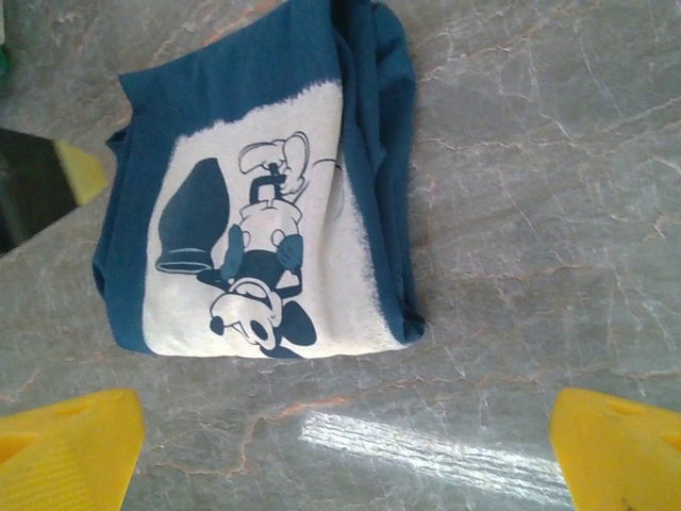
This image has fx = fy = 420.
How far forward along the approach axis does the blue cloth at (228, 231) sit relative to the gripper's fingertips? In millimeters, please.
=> 154 millimeters.
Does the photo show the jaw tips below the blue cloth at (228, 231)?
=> Yes.
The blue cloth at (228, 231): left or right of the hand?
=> Left.
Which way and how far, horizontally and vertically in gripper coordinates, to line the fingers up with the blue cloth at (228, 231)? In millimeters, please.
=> Left by 68 millimeters, down by 22 millimeters.
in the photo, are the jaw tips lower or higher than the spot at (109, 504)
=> Higher.
